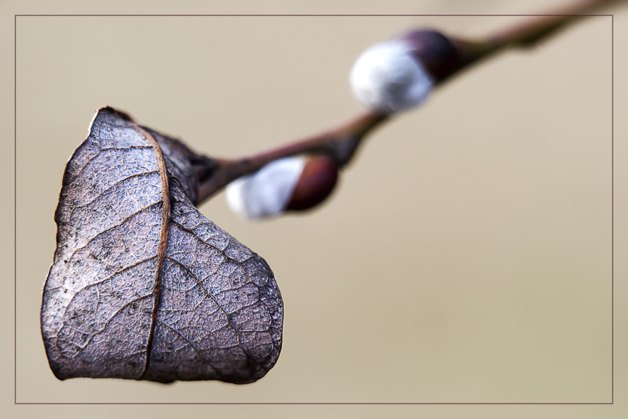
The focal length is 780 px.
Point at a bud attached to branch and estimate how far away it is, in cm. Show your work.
Location: (402, 70)
Endpoints: (354, 94), (454, 47)
Apparent size = √((454 - 354)² + (94 - 47)²) = 110 px
Actual size ≈ 1.2 cm
Distance from the camera = focal length × actual size / apparent size = 780 × 1.2 / 110 = 8.5 cm
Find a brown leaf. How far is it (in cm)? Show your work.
Location: (150, 271)
Endpoints: (81, 145), (213, 378)
Apparent size = √((213 - 81)² + (378 - 145)²) = 268 px
Actual size ≈ 2.3 cm
Distance from the camera = focal length × actual size / apparent size = 780 × 2.3 / 268 = 6.7 cm
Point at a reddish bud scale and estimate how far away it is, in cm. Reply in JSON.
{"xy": [433, 52], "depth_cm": 8.4}
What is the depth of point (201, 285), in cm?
6.9
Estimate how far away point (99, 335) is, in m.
0.068
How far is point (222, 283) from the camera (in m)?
0.069
